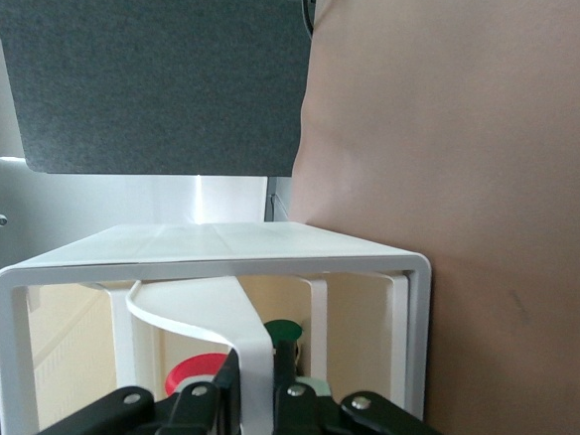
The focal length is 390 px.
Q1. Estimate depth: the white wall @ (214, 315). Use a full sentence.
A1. The white wall @ (214, 315) sits 18.8 cm from the camera.

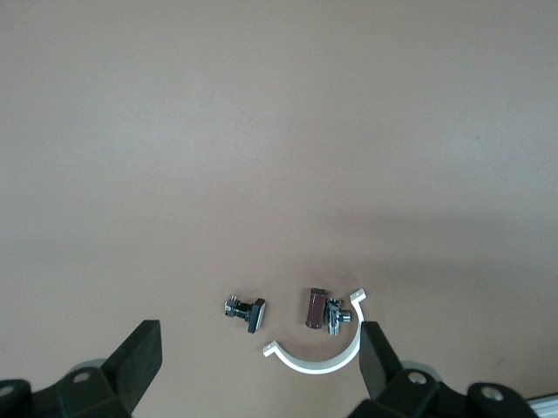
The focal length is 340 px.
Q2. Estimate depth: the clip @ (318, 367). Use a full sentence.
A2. The clip @ (318, 367) sits 57.1 cm from the camera.

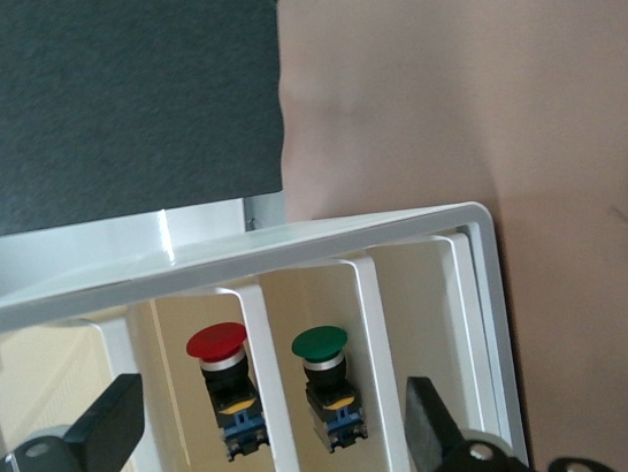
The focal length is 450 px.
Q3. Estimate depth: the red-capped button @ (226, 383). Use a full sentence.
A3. The red-capped button @ (226, 383) sits 27.1 cm from the camera.

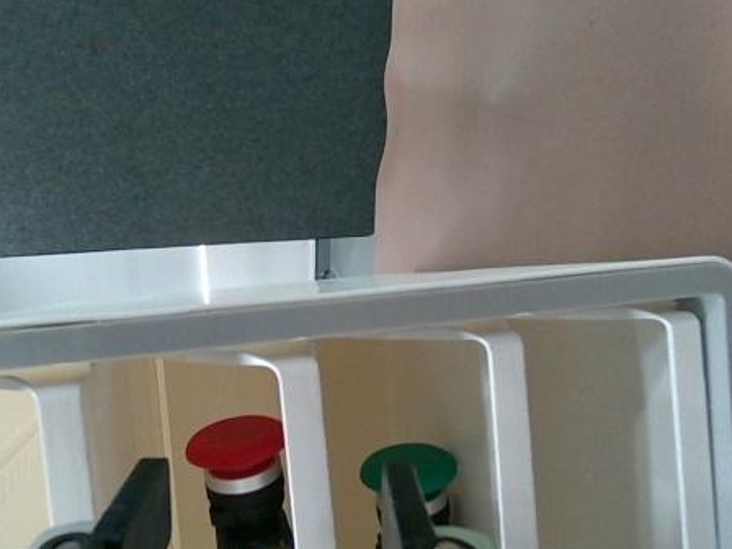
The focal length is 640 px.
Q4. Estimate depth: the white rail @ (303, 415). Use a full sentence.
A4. The white rail @ (303, 415) sits 18.4 cm from the camera.

